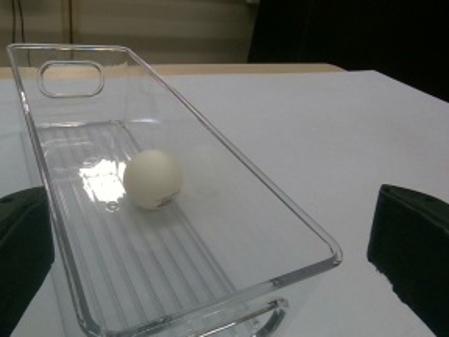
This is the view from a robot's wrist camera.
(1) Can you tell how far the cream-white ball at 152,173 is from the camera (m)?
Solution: around 0.222 meters
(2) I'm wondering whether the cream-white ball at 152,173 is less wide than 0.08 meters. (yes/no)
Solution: yes
